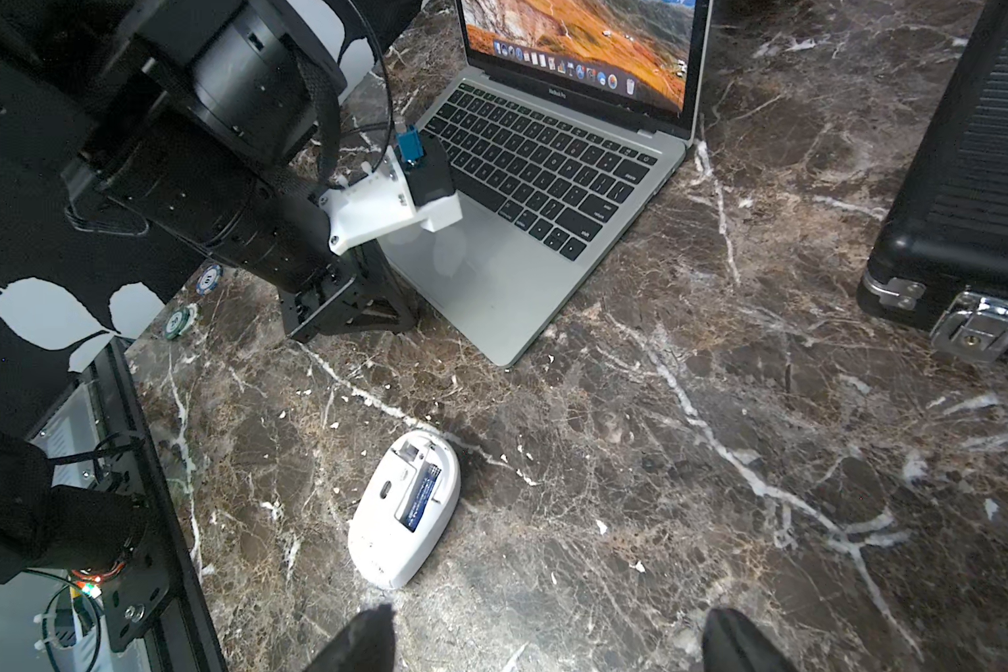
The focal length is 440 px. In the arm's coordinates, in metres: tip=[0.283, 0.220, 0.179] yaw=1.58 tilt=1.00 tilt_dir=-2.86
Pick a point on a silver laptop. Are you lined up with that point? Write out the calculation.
Silver laptop: at (563, 120)
Spot straight below the gripper: (665, 627)
Offset right in the picture ≈ -0.043 m
Offset up in the picture ≈ 0.375 m
Picture right, in the arm's axes = (cos(yaw), sin(yaw)) = (cos(1.58), sin(1.58)) = (-0.009, 1.000)
Picture up, in the arm's axes = (-sin(yaw), cos(yaw)) = (-1.000, -0.009)
Move = offset right * picture right + offset up * picture up = -0.043 * (-0.009, 1.000) + 0.375 * (-1.000, -0.009) = (-0.375, -0.046) m
Target = tip + move = (0.283, 0.220) + (-0.375, -0.046) = (-0.092, 0.174) m
Length of the move = sqrt((-0.375)^2 + (-0.046)^2) = 0.378 m
Lined up (within 0.02 m)? 0.378 >= 0.02, so no
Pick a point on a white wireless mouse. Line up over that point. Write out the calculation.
White wireless mouse: at (405, 509)
Spot straight below the gripper: (665, 627)
Offset right in the picture ≈ -0.153 m
Offset up in the picture ≈ 0.060 m
Picture right, in the arm's axes = (cos(yaw), sin(yaw)) = (cos(1.58), sin(1.58)) = (-0.009, 1.000)
Picture up, in the arm's axes = (-sin(yaw), cos(yaw)) = (-1.000, -0.009)
Move = offset right * picture right + offset up * picture up = -0.153 * (-0.009, 1.000) + 0.060 * (-1.000, -0.009) = (-0.059, -0.154) m
Target = tip + move = (0.283, 0.220) + (-0.059, -0.154) = (0.224, 0.066) m
Length of the move = sqrt((-0.059)^2 + (-0.154)^2) = 0.165 m
Already lined up (within 0.02 m)? 0.165 >= 0.02, so no
